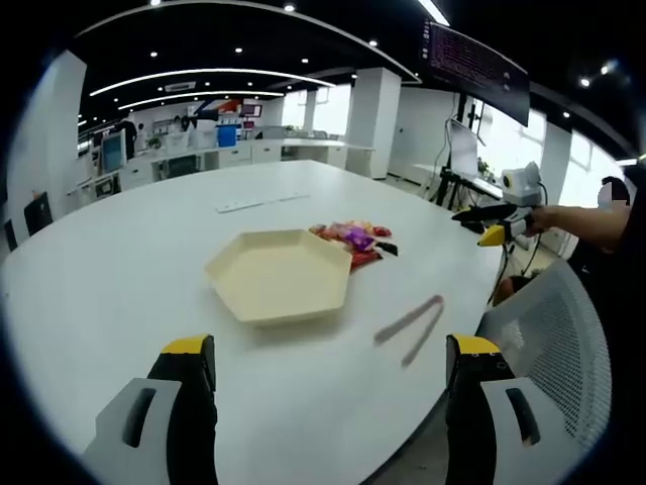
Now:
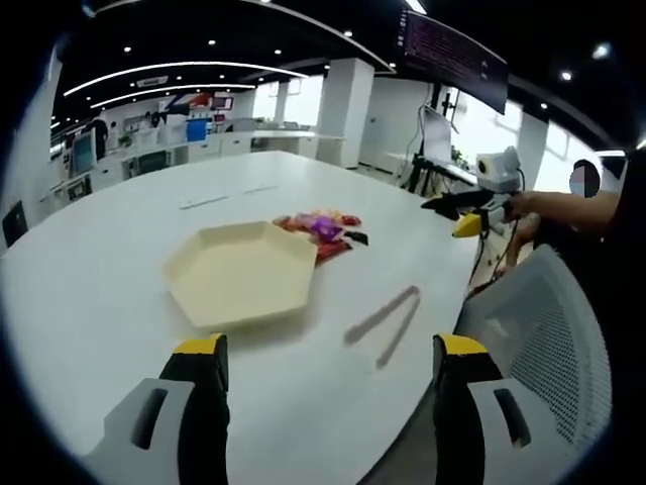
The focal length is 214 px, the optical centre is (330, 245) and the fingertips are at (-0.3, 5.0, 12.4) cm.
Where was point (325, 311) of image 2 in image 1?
[358, 314]
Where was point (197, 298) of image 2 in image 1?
[239, 296]
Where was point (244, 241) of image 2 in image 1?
[283, 247]
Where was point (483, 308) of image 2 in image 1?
[502, 319]
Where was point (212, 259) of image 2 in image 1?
[253, 261]
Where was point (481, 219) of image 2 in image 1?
[505, 230]
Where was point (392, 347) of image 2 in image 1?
[417, 349]
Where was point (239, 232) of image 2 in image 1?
[278, 238]
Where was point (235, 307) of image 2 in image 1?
[275, 306]
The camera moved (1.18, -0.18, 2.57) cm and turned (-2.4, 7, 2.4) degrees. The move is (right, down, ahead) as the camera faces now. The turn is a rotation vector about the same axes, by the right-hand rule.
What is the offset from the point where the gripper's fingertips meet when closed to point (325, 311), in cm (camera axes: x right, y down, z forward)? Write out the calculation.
Same point in image 1: (358, 314)
Lens distortion: small
Without the rotation = (358, 314) rotated by (2.4, -7, -2.4) degrees = (334, 303)
Disparity in x = 334 - 325 = 9 px, too small to triangulate
Estimated depth ≈ 24.6 cm
Right of the camera ≈ -0.5 cm
Down from the camera ≈ 7.8 cm
From the fingertips = (right, down, depth) - fingertips = (-0.5, 7.8, 24.6) - (-0.3, 5.0, 12.4) = (-0.2, 2.8, 12.2) cm
If I closed now, would that point be between the fingertips? no
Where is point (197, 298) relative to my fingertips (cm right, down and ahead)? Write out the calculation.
Same point in image 1: (239, 296)
Lens distortion: too large to triangulate
Estimated depth ≈ 21.7 cm
Right of the camera ≈ -16.0 cm
Down from the camera ≈ 6.4 cm
From the fingertips = (right, down, depth) - fingertips = (-16.0, 6.4, 21.7) - (-0.3, 5.0, 12.4) = (-15.7, 1.4, 9.3) cm
If I closed now, would that point be between the fingertips? no
